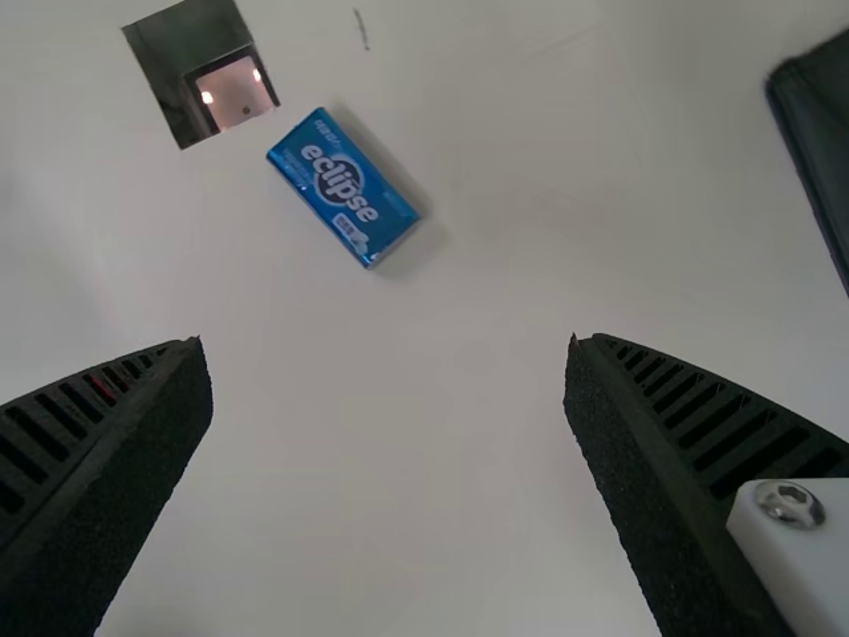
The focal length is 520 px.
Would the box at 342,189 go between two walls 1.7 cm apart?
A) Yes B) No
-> B
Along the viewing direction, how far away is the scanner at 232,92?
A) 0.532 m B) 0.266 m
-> B
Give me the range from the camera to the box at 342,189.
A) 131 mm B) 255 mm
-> B
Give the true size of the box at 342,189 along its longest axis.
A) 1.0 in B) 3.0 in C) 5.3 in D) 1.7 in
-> B
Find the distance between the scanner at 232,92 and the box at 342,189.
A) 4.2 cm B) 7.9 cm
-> B
